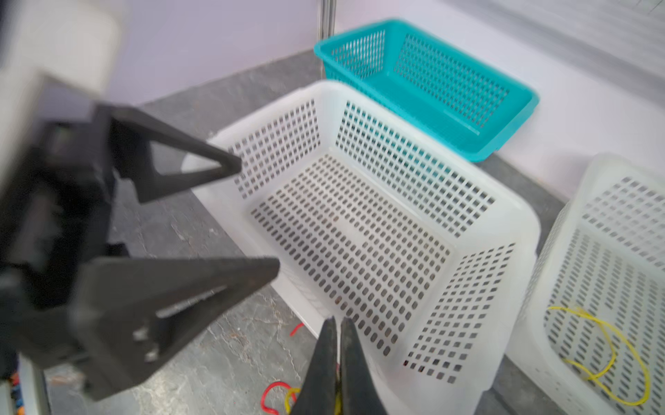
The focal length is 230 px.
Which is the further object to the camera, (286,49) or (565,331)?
(286,49)

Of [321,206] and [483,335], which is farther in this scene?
[321,206]

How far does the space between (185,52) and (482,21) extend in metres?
0.600

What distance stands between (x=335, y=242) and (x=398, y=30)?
1.589ft

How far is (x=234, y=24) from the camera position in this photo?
53.3 cm

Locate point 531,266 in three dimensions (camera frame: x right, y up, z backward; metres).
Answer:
(0.194, -0.063, -0.231)

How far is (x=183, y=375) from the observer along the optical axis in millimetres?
245

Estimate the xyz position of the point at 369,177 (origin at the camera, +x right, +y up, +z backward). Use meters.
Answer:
(0.058, 0.035, -0.402)

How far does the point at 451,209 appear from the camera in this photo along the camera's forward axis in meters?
0.334

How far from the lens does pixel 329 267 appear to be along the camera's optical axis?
1.035 ft

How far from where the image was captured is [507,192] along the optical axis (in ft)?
0.928

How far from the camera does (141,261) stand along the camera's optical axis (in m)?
0.089

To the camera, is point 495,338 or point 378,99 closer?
point 495,338

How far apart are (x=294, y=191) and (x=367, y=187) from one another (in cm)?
12.3

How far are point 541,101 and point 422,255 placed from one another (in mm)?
355

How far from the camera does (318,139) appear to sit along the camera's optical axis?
1.348 ft

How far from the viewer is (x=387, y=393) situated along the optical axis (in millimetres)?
171

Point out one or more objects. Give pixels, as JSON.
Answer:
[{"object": "yellow cable", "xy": [287, 397]}]
